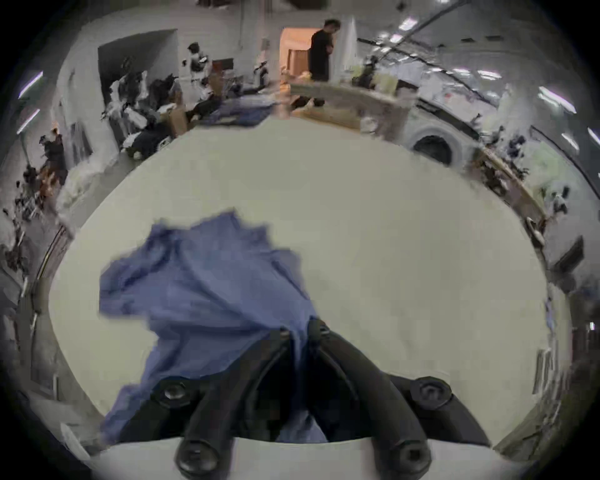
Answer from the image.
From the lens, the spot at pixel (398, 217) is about 350 mm away.
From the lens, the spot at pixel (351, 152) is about 523 mm away.
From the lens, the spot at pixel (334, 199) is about 357 mm away.
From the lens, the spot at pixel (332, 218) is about 324 mm away.
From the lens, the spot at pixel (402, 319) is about 220 mm away.
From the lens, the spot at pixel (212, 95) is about 2198 mm away.
